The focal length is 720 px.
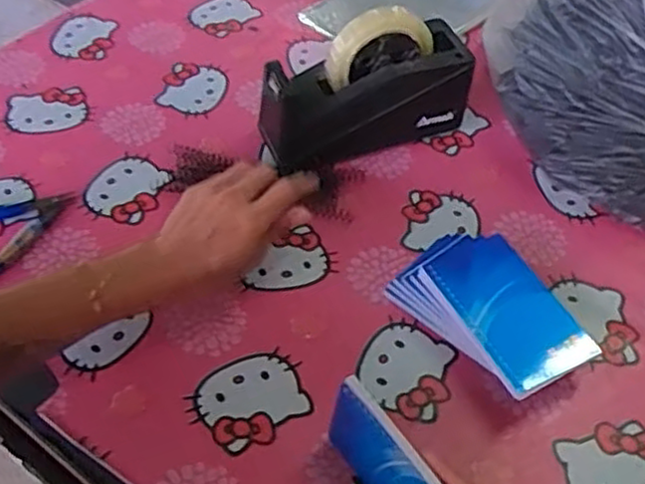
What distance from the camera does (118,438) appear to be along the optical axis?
0.549 meters

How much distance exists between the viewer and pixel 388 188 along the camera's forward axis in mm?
722

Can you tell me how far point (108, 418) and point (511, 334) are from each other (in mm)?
321

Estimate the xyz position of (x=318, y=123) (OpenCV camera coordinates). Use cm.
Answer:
(-0.4, -11.5, 70.2)

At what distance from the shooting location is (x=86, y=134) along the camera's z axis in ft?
2.520

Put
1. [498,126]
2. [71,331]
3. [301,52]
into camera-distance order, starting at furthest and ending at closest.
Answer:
1. [301,52]
2. [498,126]
3. [71,331]

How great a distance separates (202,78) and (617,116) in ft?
1.472

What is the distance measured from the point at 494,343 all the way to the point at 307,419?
158 mm

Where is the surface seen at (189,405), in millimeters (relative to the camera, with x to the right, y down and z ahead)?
(-105, 129, 568)

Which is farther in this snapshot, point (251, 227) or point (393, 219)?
point (393, 219)

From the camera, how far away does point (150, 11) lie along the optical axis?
90.9 centimetres

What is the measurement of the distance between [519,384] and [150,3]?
2.205 ft

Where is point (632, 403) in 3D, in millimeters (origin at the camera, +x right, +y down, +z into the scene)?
(248, 129, 573)

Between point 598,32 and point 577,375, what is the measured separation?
313 mm

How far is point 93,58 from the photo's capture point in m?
0.855

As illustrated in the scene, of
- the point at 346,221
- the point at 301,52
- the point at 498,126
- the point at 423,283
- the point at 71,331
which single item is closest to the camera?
the point at 71,331

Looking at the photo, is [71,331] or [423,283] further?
[423,283]

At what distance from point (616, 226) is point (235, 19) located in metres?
0.520

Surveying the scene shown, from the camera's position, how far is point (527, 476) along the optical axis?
0.534m

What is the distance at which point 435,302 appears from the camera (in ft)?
1.958

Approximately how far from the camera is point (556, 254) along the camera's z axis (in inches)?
26.46

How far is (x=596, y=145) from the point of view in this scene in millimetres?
683
